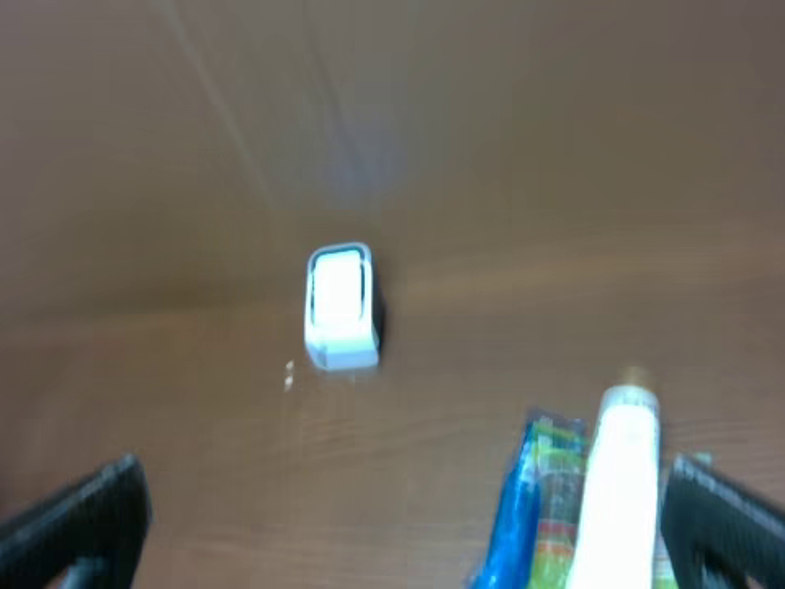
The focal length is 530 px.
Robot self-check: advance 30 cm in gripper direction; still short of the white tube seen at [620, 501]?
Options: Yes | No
No
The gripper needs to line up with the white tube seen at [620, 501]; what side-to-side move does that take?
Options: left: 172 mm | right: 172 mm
right: 172 mm
